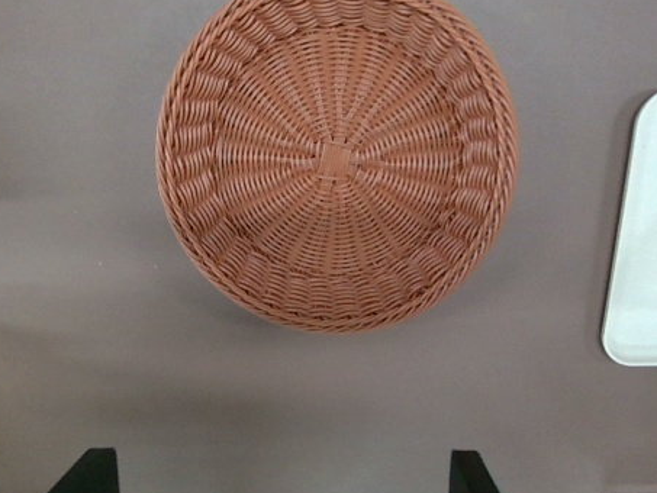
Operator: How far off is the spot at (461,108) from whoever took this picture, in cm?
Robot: 48.3 cm
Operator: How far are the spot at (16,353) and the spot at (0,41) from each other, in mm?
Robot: 297 mm
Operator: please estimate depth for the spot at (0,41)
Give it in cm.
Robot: 49.4 cm
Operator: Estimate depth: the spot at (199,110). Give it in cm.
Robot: 47.4 cm
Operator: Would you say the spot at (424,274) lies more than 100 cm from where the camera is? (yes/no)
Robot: no
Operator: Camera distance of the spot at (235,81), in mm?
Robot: 485 mm
